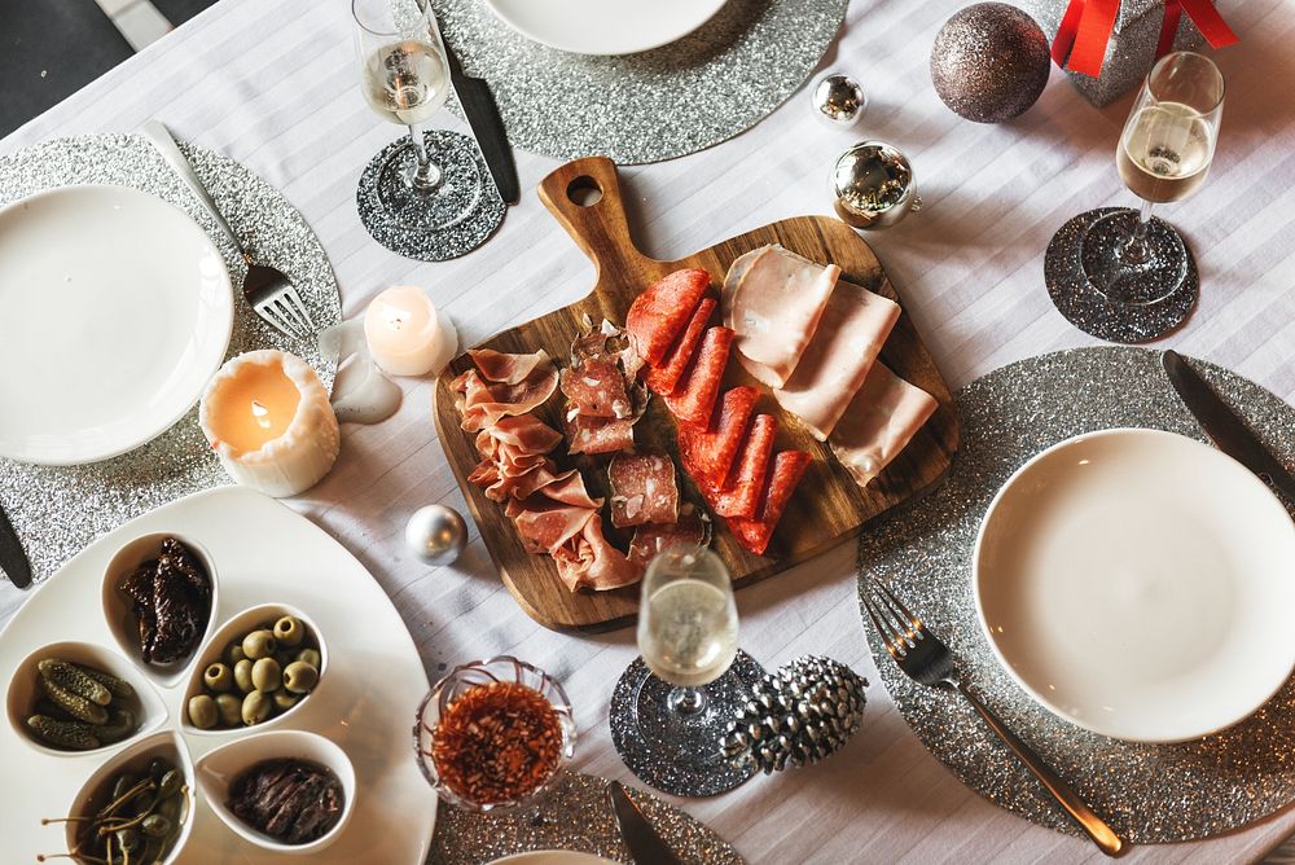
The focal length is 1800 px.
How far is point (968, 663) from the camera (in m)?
1.087
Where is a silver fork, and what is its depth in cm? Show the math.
Pixel: (947, 677)
Opposite edges: (867, 592), (1120, 851)
Span in the image = √((1120 − 867)² + (851 − 592)²) = 362 px
Real span ≈ 21.8 cm
Distance from the camera = focal length × real span ÷ span in the image = 1800 × 21.8 ÷ 362 = 108.4 cm
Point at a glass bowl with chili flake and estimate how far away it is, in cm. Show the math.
Pixel: (494, 733)
Opposite edges: (422, 771), (566, 696)
Span in the image = √((566 − 422)² + (771 − 696)²) = 162 px
Real span ≈ 9.4 cm
Distance from the camera = focal length × real span ÷ span in the image = 1800 × 9.4 ÷ 162 = 104.4 cm
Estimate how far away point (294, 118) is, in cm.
125.5
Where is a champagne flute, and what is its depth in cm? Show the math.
Pixel: (684, 677)
Opposite edges: (676, 794), (689, 545)
Span in the image = √((689 − 676)² + (794 − 545)²) = 249 px
Real span ≈ 14.8 cm
Distance from the camera = focal length × real span ÷ span in the image = 1800 × 14.8 ÷ 249 = 107.0 cm
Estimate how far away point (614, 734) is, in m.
1.083
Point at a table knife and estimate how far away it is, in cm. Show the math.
Pixel: (486, 127)
Opposite edges: (443, 39), (517, 201)
Span in the image = √((517 − 443)² + (201 − 39)²) = 178 px
Real span ≈ 12.2 cm
Distance from the camera = focal length × real span ÷ span in the image = 1800 × 12.2 ÷ 178 = 123.4 cm
